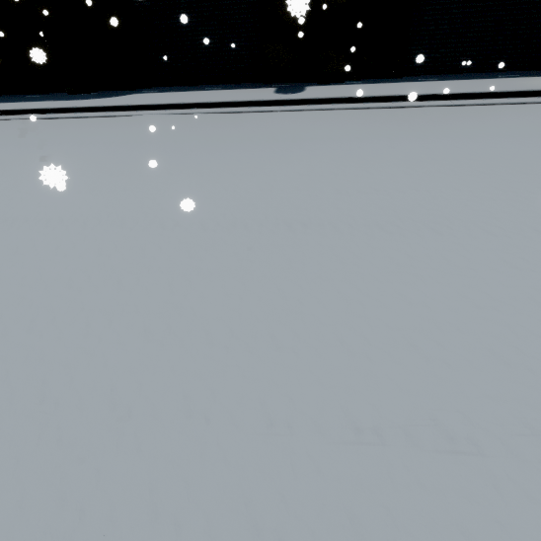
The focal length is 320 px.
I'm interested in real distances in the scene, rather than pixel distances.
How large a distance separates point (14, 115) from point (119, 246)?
35.9 feet

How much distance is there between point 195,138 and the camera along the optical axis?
7843 mm

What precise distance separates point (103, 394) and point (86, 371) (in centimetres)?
32

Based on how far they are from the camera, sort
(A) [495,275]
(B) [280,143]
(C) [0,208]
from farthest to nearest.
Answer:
(B) [280,143], (C) [0,208], (A) [495,275]

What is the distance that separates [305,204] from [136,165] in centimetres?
407

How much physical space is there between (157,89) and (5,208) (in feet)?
29.6

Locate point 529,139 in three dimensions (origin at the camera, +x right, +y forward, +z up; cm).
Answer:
(545, 645, 276)

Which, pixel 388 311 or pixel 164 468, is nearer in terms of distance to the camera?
pixel 164 468

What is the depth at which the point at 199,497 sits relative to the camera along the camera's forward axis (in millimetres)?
2126

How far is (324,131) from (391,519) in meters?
7.56

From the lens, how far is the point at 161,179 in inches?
237

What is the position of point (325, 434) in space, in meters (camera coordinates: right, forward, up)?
(0.40, 2.36, -1.18)

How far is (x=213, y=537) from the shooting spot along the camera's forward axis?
1.97m

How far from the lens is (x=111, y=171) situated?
21.4 ft

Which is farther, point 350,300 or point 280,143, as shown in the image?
point 280,143

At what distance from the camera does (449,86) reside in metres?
9.49

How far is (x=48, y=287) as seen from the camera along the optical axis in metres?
3.79

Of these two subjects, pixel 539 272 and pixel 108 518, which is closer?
pixel 108 518

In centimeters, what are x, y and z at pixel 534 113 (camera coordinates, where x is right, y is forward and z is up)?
(673, 779, 403)

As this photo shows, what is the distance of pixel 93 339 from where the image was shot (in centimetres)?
316

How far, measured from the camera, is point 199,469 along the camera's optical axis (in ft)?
7.38

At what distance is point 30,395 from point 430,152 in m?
7.21

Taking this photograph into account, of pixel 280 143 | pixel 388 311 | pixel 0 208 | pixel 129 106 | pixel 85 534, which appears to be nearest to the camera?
pixel 85 534
